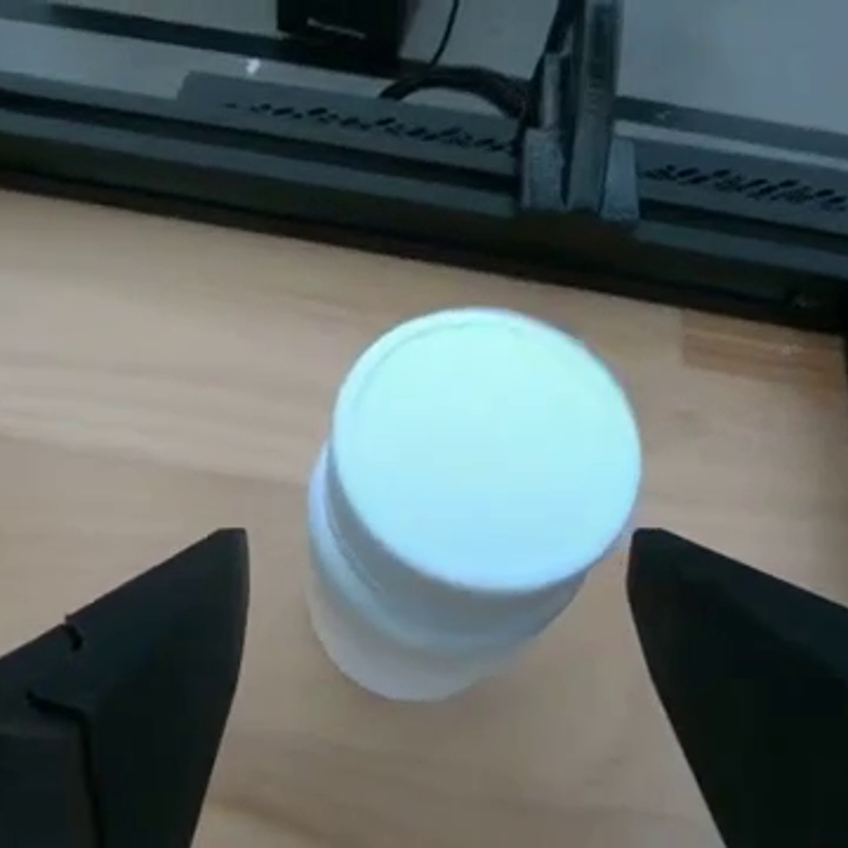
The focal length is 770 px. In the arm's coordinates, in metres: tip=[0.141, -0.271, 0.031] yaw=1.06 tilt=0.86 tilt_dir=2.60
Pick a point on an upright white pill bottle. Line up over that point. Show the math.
Upright white pill bottle: at (474, 500)
Going straight down, the gripper lands at: (434, 557)
Offset right in the image ≈ 0.000 m
Offset up in the image ≈ -0.004 m
Image right, in the arm's axes = (cos(yaw), sin(yaw)) = (cos(1.06), sin(1.06)) = (0.489, 0.872)
Image up, in the arm's axes = (-sin(yaw), cos(yaw)) = (-0.872, 0.489)
Move = offset right * image right + offset up * image up = 0.000 * (0.489, 0.872) + (-0.004) * (-0.872, 0.489) = (0.003, -0.002) m
New position = tip + move = (0.141, -0.271) + (0.003, -0.002) = (0.144, -0.273) m
Length of the move = sqrt(0.003^2 + (-0.002)^2) = 0.004 m
Lined up before the move (within 0.02 m)? 0.004 < 0.02, so yes
